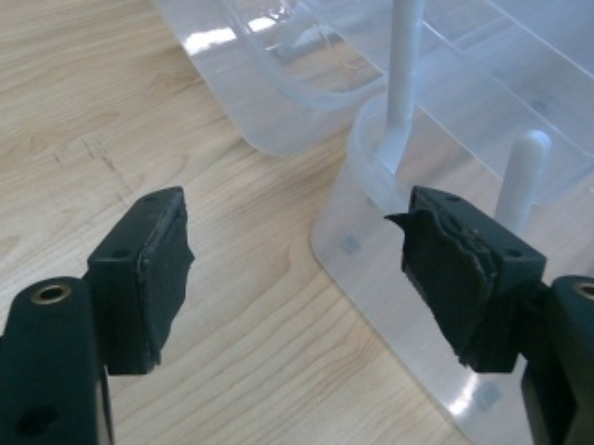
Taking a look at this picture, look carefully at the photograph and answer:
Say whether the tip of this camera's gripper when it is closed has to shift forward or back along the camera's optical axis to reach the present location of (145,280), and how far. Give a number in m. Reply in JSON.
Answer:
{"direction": "back", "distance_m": 0.037}

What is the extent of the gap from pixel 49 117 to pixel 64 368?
272 mm

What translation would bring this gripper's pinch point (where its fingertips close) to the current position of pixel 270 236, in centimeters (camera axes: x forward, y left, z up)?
(15.0, 2.0, -0.7)

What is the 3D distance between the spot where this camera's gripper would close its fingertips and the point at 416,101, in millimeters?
88

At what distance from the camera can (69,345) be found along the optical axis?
0.058m

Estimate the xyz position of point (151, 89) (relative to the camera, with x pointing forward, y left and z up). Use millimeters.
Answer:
(300, 111, 101)

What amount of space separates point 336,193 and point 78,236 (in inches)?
6.10

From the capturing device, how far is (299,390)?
0.221 meters

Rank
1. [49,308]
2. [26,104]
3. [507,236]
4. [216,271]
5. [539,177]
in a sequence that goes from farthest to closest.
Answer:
[26,104] > [216,271] > [539,177] > [507,236] > [49,308]

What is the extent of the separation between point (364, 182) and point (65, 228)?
0.586 ft

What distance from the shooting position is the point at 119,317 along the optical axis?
7.5 centimetres

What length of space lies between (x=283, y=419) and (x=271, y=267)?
86 mm

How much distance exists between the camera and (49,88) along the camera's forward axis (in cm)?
28.0

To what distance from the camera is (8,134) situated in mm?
255

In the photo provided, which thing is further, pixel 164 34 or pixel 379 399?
pixel 164 34

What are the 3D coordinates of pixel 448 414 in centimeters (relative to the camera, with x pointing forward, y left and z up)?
(23.3, -8.5, -10.9)

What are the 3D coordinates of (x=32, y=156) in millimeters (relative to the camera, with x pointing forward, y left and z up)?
(251, 174, 43)

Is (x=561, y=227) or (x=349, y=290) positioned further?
(x=561, y=227)

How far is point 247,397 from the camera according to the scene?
0.213 metres

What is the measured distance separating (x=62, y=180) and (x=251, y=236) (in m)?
0.127

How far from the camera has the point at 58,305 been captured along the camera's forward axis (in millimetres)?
67

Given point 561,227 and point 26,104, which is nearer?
point 26,104

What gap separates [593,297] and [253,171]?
9.16 inches

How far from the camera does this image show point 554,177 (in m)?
0.141

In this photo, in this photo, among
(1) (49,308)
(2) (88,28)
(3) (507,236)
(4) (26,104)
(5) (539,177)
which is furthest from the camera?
(2) (88,28)

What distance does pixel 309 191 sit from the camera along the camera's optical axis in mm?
286

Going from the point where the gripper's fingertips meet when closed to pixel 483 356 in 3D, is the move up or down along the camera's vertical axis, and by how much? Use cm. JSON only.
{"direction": "down", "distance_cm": 2.5}
